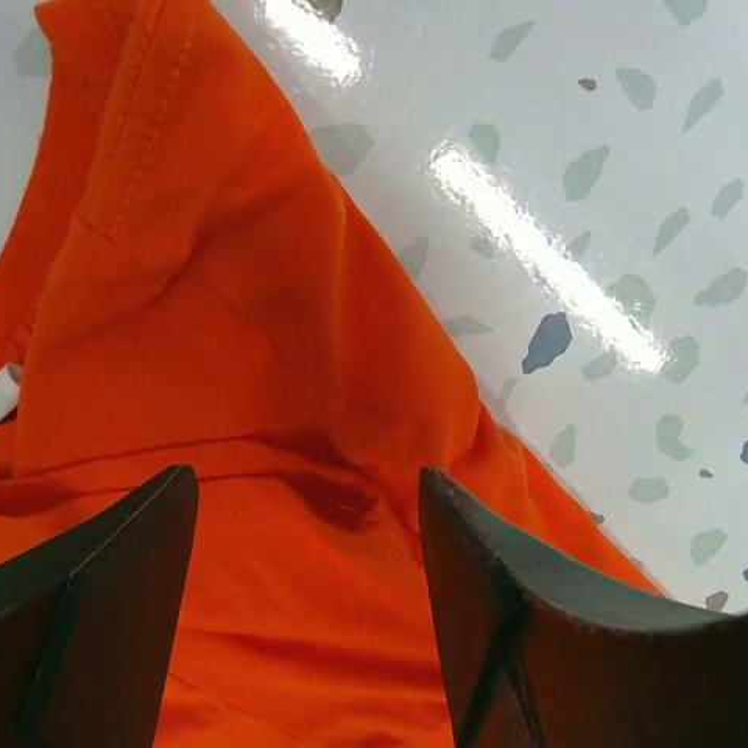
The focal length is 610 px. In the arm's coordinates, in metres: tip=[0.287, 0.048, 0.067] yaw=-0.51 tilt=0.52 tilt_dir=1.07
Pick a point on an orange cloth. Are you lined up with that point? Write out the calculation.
Orange cloth: pixel (195, 296)
Going straight down, the gripper lands at: (311, 415)
Gap right in the picture ≈ -0.034 m
Gap up in the picture ≈ 0.037 m
Picture right, in the arm's axes = (cos(yaw), sin(yaw)) = (cos(-0.51), sin(-0.51)) = (0.873, -0.488)
Picture up, in the arm's axes = (-sin(yaw), cos(yaw)) = (0.488, 0.873)
Move = gap right × picture right + gap up × picture up = -0.034 × (0.873, -0.488) + 0.037 × (0.488, 0.873) = (-0.012, 0.049) m
New position = tip + move = (0.287, 0.048) + (-0.012, 0.049) = (0.275, 0.097) m
Length of the move = √((-0.012)² + 0.049²) = 0.050 m
Lined up (within 0.02 m)? 0.050 ≥ 0.02, so no
